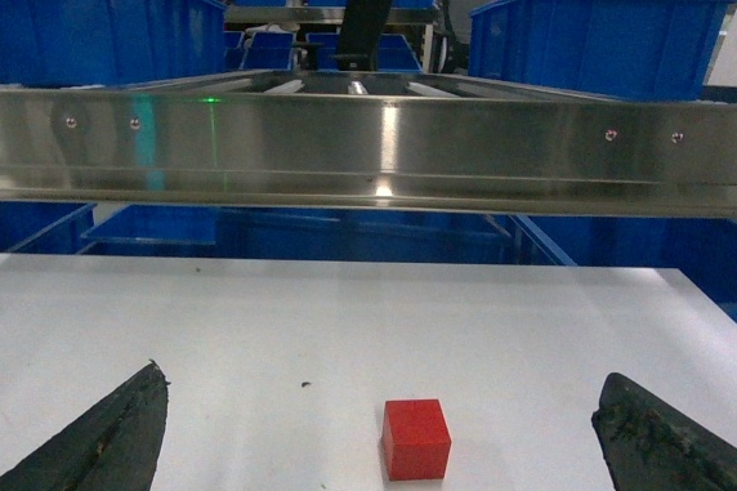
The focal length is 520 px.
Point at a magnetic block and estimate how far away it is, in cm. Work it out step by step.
Pixel: (415, 438)
Endpoints: (416, 400), (416, 480)
Apparent span = 480 - 400 = 80 px
Actual span ≈ 4.8 cm
Depth = focal length × actual span / apparent span = 520 × 4.8 / 80 = 31.2 cm
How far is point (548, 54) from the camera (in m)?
0.881
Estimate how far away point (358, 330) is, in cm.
45.2
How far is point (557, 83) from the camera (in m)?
0.898
